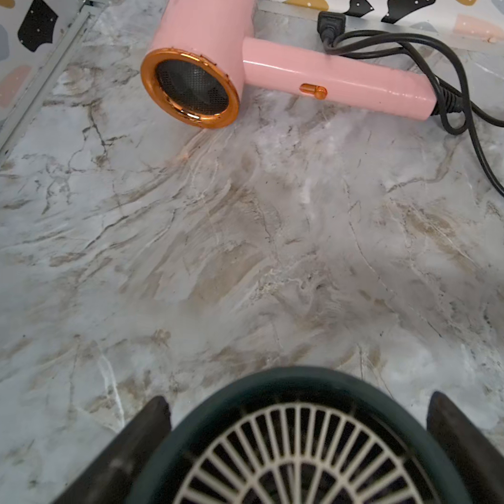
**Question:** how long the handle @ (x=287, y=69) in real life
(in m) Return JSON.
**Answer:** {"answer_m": 0.159}

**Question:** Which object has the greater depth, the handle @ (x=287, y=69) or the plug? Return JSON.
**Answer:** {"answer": "plug"}

